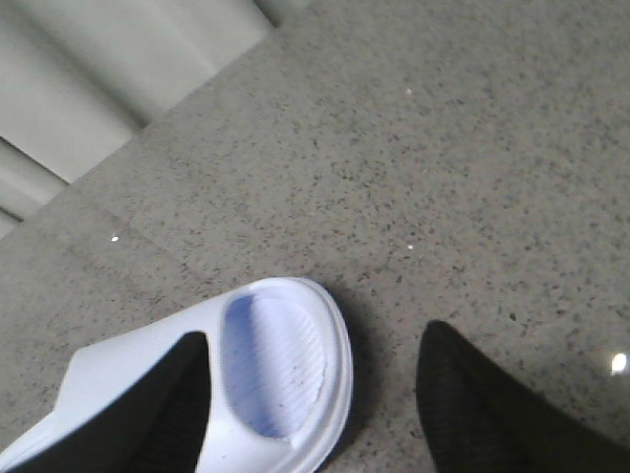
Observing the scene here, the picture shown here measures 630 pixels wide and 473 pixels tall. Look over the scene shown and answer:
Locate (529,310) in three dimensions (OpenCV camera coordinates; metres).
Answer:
(0.080, 0.028, 0.192)

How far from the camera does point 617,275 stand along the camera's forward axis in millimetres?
182

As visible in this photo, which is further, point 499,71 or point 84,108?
point 84,108

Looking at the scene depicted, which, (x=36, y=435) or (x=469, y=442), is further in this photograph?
(x=36, y=435)

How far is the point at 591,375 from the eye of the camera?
16.9 centimetres

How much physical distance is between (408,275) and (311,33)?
26.6cm

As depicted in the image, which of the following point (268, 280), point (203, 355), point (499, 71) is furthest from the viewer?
point (499, 71)

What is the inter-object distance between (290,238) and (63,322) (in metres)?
0.208

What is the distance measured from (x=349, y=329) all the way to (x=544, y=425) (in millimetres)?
161

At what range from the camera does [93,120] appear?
19.38 inches

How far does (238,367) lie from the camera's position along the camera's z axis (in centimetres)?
21.7

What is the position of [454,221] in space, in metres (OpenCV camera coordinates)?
(0.063, -0.007, 0.234)

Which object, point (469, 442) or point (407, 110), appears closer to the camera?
point (469, 442)

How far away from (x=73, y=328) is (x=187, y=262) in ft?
0.354

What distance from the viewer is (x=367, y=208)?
0.887 ft

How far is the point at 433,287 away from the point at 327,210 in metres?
0.087

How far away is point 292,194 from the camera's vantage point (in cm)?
31.3

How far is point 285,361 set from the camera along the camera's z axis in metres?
0.222

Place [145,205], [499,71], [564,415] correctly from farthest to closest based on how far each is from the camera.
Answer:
1. [145,205]
2. [499,71]
3. [564,415]

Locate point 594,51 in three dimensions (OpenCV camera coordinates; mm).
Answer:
(132, -87, 242)

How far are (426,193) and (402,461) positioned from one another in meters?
0.123

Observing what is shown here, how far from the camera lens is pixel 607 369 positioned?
6.61 inches

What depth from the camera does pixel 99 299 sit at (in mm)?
375
